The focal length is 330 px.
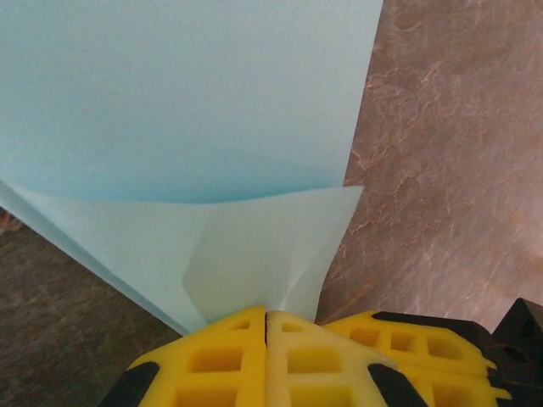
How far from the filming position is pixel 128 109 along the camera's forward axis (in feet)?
0.219

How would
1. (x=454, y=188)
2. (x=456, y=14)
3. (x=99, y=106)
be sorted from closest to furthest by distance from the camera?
1. (x=99, y=106)
2. (x=456, y=14)
3. (x=454, y=188)

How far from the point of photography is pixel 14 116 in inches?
2.18

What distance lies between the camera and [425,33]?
0.426ft

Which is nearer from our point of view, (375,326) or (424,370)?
(424,370)

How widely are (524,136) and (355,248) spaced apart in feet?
0.694

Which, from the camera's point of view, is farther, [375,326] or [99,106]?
[375,326]

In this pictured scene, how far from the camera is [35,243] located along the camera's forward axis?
6.2 centimetres

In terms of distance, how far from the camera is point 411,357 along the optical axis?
0.104m

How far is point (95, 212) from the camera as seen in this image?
0.217ft

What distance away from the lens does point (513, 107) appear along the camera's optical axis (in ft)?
0.722

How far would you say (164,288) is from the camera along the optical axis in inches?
3.13

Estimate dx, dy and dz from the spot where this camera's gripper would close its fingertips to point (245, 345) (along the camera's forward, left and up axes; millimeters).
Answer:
(-23, 6, 5)

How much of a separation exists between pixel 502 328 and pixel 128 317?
0.451 feet

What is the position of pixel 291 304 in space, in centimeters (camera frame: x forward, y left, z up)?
(10.7, -0.8, -3.2)

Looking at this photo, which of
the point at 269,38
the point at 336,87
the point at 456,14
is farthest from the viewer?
the point at 456,14

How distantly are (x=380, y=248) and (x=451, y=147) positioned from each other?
7.0cm

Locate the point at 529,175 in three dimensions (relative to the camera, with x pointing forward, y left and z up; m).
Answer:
(0.293, -0.232, 0.026)

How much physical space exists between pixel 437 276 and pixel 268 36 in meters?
0.182

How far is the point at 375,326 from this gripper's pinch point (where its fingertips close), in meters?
0.045

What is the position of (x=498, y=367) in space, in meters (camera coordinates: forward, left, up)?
(0.099, -0.069, -0.049)

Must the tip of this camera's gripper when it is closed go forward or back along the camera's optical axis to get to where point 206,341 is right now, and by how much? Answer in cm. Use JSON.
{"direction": "back", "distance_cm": 2.1}

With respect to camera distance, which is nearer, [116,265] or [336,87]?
[116,265]

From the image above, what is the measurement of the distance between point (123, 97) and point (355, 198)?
0.290ft

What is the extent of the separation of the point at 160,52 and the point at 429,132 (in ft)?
0.419

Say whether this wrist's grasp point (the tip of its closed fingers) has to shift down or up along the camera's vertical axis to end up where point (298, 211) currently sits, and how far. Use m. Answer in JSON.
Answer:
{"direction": "up", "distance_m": 0.033}

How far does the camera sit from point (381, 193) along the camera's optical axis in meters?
0.137
